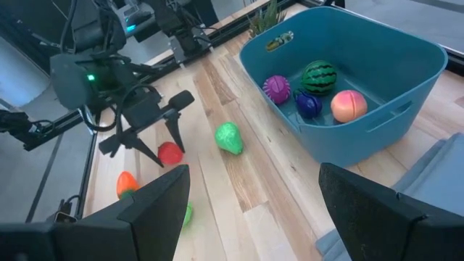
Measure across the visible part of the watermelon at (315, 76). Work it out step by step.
Physical span ≈ 5.9 cm
Edge pixels: (302, 73), (335, 82)
Apparent span = √((335 - 302)² + (82 - 73)²) = 34 px
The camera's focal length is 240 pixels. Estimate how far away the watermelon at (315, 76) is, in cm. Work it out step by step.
Depth = focal length · physical span / apparent span = 240 · 5.9 / 34 = 41.6 cm
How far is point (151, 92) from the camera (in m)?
0.392
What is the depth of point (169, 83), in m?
0.707
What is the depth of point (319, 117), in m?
0.414
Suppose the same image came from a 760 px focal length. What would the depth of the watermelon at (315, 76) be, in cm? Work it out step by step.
Depth = focal length · physical span / apparent span = 760 · 5.9 / 34 = 131.9 cm
